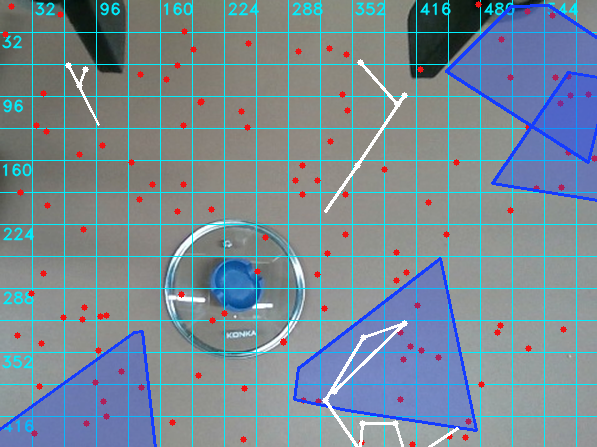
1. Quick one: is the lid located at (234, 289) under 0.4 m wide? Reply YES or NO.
YES
